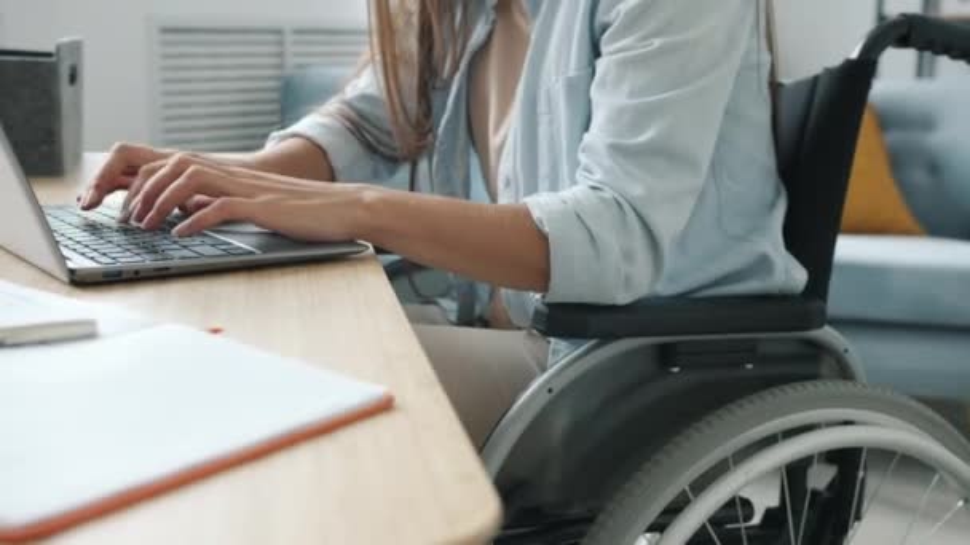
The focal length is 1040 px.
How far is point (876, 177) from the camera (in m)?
2.430
